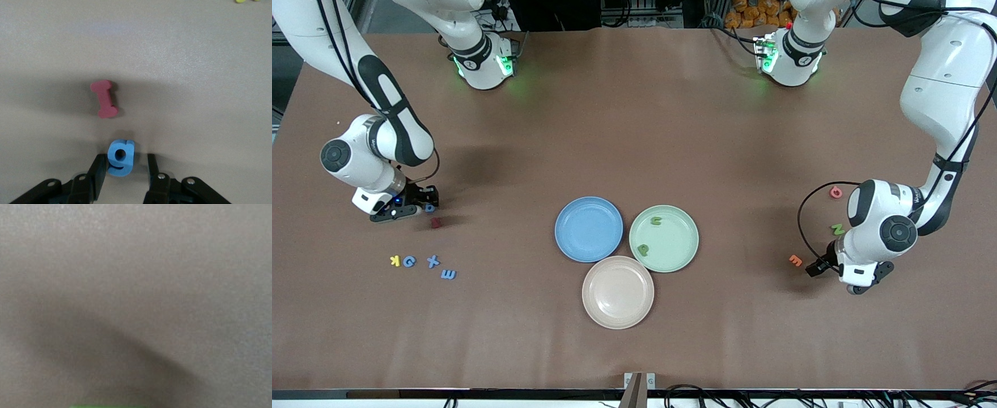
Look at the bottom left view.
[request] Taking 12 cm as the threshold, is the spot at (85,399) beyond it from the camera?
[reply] Yes.
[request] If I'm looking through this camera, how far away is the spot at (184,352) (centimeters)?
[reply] 15 cm.
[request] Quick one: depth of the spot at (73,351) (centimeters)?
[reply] 15 cm.
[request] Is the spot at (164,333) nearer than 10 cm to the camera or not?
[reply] No.
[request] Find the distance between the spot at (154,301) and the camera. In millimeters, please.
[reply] 145 mm.
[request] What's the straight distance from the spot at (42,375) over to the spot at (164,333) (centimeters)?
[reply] 5 cm.
